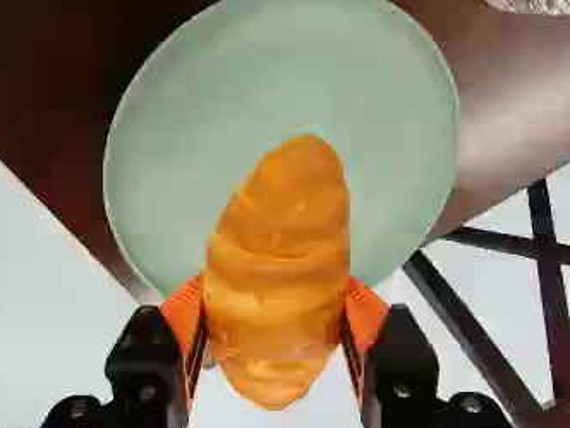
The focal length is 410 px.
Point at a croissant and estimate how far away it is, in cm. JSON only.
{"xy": [291, 220], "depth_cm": 14.9}
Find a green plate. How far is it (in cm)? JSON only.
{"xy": [220, 110], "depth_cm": 26.1}
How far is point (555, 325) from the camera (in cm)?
50.1
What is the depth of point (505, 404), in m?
0.46
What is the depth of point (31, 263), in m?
1.12
